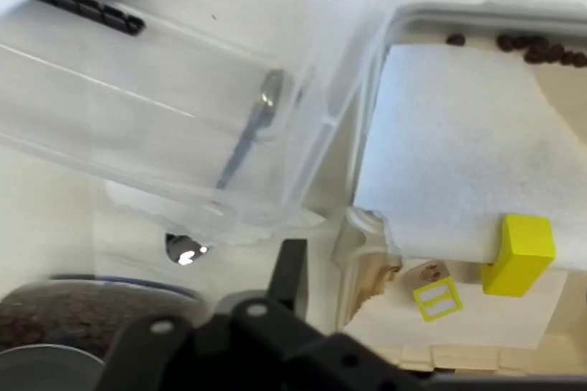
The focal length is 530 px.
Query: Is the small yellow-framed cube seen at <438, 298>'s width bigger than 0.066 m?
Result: Nope
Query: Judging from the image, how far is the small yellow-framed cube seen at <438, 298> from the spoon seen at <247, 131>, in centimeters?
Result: 19.8 cm
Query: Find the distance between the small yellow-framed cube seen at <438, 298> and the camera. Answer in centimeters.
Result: 41.7 cm
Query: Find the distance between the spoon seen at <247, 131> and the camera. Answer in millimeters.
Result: 341 mm
